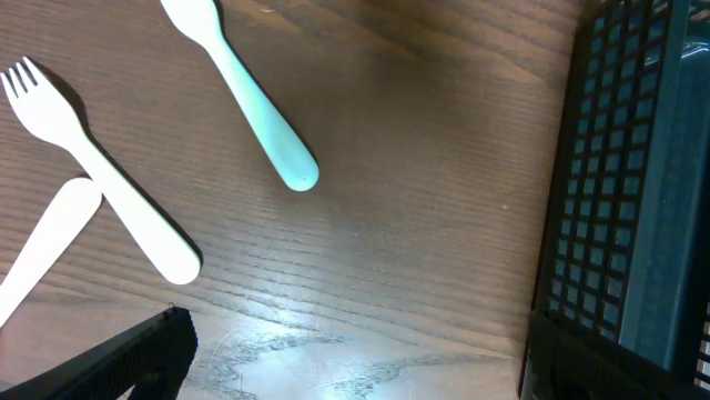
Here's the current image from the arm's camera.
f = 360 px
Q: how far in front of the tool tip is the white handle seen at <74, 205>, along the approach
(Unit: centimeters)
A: 11.6 centimeters
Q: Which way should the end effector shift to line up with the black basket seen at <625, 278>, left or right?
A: Right
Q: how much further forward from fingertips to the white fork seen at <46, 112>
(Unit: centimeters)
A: 13.3 centimeters
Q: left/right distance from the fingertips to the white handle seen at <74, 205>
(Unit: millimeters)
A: Left 166 millimeters
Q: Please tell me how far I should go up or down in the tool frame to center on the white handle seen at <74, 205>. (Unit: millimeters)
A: Down 22 millimeters
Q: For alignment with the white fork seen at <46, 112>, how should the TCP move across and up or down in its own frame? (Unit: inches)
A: Left 7.0 inches / up 1.1 inches
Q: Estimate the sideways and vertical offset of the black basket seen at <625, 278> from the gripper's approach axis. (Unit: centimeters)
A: Right 12.1 centimeters / down 3.0 centimeters
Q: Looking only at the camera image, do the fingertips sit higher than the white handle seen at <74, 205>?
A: No
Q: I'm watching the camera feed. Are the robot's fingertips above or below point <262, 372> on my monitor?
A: Above
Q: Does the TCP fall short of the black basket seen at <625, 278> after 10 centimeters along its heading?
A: No
